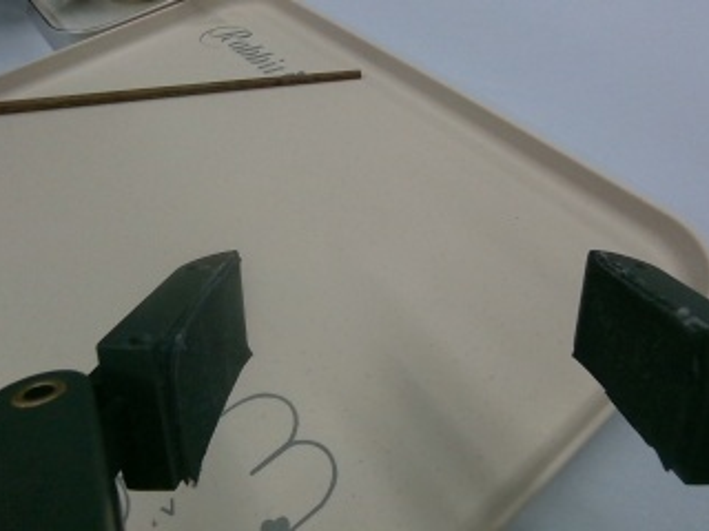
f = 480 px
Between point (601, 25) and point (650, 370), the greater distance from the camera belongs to point (601, 25).
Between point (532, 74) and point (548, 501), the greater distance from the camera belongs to point (532, 74).
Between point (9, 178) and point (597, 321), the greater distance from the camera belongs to point (9, 178).
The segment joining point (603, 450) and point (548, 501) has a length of 25 mm.
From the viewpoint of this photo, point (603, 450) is 148 mm away.
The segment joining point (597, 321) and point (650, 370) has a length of 16 mm.
